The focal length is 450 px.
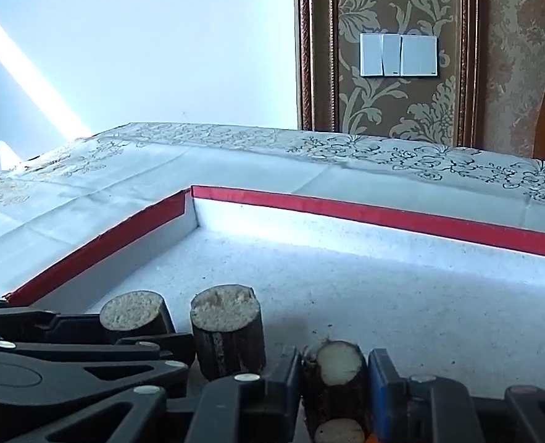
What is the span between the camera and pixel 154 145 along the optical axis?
62.3 cm

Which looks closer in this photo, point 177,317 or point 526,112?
point 177,317

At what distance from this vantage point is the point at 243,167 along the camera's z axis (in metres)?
0.507

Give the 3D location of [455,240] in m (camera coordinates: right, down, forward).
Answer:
(0.112, 0.011, 0.267)

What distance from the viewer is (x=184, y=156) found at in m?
0.570

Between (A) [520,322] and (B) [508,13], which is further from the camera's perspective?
(B) [508,13]

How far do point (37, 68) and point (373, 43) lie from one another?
70.4 centimetres

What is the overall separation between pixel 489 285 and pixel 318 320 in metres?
0.106

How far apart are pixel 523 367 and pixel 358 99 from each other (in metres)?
0.795

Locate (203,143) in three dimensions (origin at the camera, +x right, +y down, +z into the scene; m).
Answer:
(-0.098, -0.109, 0.635)

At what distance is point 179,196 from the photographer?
0.345 m

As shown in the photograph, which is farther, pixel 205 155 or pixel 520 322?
pixel 205 155

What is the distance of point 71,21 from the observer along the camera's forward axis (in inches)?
32.61

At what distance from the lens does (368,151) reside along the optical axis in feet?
1.790

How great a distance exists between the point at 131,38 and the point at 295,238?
0.734m

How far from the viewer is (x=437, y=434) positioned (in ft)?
0.220

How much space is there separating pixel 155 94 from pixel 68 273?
0.722m

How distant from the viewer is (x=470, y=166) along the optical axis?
18.69 inches

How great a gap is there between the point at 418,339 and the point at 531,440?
0.162m

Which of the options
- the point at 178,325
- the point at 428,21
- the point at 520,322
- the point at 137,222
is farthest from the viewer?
the point at 428,21

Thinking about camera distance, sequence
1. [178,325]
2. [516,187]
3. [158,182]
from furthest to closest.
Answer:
[158,182], [516,187], [178,325]

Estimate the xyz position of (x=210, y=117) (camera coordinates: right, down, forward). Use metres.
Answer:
(-0.133, -0.219, 0.950)

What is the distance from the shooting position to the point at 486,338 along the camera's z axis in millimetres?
211
